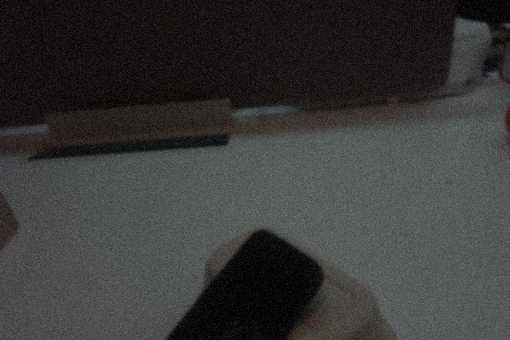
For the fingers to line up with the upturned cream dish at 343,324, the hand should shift 4.9 centimeters to the right.
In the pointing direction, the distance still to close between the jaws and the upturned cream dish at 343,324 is 12.5 centimeters.
